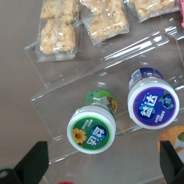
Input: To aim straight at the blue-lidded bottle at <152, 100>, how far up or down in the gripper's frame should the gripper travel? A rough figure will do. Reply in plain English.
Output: Nudge it 0.02 m up.
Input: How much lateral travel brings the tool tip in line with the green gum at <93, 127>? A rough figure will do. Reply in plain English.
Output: Roughly 0.02 m to the left.
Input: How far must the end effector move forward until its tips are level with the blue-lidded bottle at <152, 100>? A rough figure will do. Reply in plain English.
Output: 0.05 m more.
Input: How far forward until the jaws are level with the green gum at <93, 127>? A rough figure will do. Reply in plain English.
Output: Looks like 0.06 m.
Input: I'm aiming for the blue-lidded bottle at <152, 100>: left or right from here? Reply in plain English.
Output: Pretty sure it's right.
